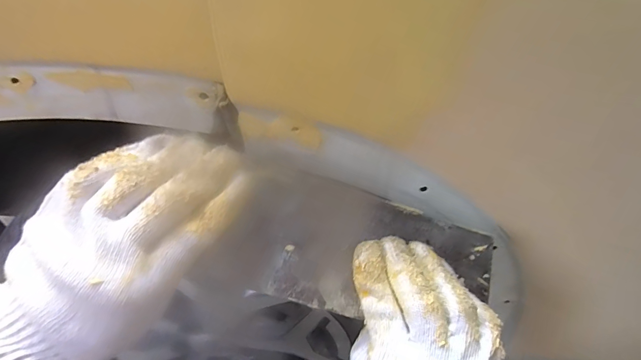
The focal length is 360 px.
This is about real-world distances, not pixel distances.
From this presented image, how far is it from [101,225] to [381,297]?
0.172 m

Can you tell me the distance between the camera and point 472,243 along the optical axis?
0.286 metres

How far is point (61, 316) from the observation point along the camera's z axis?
19.5 cm

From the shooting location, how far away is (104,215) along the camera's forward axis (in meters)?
0.203

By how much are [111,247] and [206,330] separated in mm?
435

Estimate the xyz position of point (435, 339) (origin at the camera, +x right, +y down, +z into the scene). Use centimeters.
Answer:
(6.8, 9.5, 21.5)

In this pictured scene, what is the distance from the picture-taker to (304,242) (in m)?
0.253

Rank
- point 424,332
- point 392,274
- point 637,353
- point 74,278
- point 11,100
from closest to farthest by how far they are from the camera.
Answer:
1. point 74,278
2. point 424,332
3. point 392,274
4. point 11,100
5. point 637,353

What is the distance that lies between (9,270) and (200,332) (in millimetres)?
420

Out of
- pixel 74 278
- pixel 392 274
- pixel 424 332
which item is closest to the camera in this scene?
pixel 74 278

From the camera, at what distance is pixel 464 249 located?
28.3 centimetres

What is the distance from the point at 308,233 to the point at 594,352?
1.936 feet

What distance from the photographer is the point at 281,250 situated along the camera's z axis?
0.248m

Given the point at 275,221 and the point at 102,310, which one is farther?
the point at 275,221

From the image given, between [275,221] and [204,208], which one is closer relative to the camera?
[204,208]

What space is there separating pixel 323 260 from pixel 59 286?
0.154m

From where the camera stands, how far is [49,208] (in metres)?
0.206

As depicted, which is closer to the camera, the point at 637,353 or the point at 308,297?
the point at 308,297

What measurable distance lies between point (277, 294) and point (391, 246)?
0.084m

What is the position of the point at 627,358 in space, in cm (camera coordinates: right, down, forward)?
(48.7, 28.4, 57.5)

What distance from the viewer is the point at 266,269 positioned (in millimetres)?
243

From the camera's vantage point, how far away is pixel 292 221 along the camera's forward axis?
0.830 ft

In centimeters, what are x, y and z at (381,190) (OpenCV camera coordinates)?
(5.3, 0.9, 31.5)
